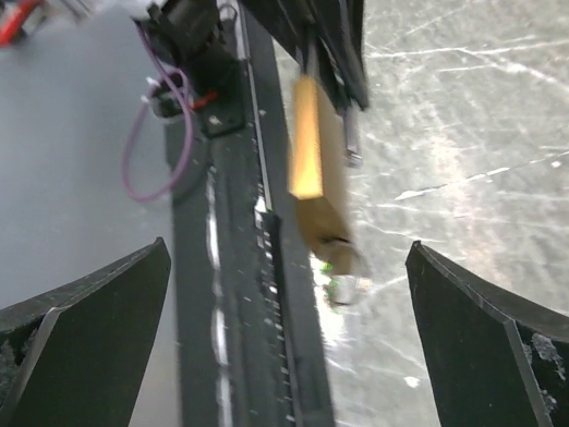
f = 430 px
Give me the depth of pixel (465,293). In cm, please. Answer: As far as I can tell, pixel (465,293) is 9.7 cm from the camera.
nearer the camera? pixel (371,352) or pixel (38,182) Answer: Of pixel (371,352) and pixel (38,182), the lower depth value goes to pixel (371,352).
Judging from the image, how far is pixel (465,293) from pixel (246,247), in cm? Answer: As the crow flies, pixel (465,293) to pixel (246,247) is 38.7 cm.
Say the depth of pixel (439,147). In cm, please. Answer: The estimated depth of pixel (439,147) from the camera is 44.2 cm.
Which is further off, pixel (19,126) or pixel (246,247)? Answer: Measured from the camera, the farther of pixel (19,126) and pixel (246,247) is pixel (19,126).
Estimate depth: pixel (515,7). In cm, please. Answer: The camera is separated from pixel (515,7) by 47.4 cm.
